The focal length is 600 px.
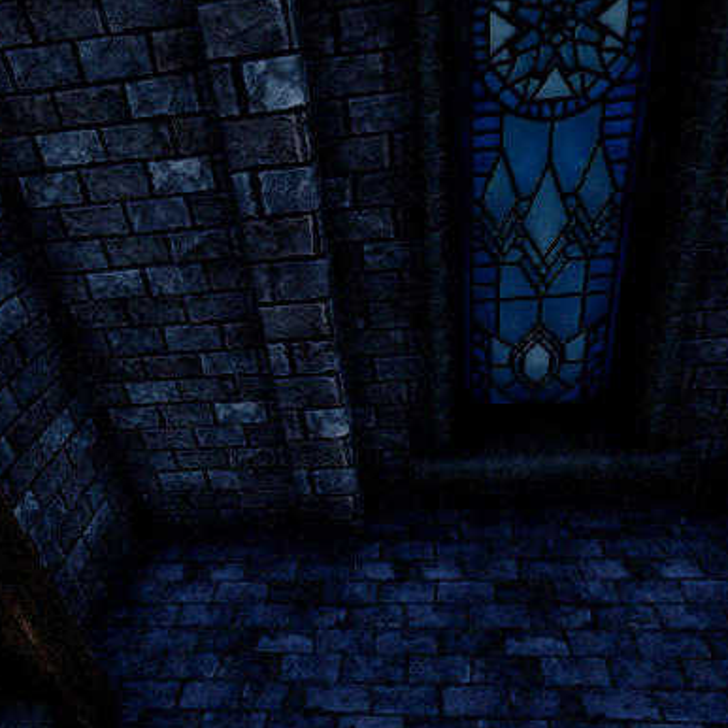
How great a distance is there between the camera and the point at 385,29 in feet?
10.2

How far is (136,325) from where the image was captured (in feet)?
12.2

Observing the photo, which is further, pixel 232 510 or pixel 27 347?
pixel 232 510

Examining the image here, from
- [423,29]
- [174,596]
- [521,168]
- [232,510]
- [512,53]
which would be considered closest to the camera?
[423,29]

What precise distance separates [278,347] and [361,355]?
58 cm

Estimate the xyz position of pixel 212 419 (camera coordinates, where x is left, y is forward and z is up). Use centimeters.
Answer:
(103, 403, -39)

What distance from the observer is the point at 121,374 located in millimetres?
3908

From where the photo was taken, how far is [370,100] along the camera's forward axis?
3.25m

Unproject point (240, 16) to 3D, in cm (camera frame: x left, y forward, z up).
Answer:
(57, 287, 155)

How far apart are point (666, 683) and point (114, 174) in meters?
4.03

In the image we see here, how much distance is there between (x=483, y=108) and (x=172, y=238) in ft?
6.10

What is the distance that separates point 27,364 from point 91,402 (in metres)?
0.66

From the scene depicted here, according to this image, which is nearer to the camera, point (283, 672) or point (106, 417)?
point (283, 672)

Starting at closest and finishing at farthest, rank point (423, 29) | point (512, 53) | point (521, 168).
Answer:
point (423, 29) → point (512, 53) → point (521, 168)

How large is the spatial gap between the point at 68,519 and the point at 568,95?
3.79m

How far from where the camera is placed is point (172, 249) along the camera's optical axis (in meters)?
3.49

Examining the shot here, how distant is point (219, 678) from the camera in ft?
11.1

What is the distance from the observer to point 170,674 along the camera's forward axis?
11.3ft

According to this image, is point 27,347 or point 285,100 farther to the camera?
point 27,347

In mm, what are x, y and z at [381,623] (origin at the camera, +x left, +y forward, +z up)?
(-107, 3638, -1630)

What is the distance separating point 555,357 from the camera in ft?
13.5

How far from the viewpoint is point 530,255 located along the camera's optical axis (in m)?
3.81

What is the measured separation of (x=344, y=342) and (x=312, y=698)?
2.13 m
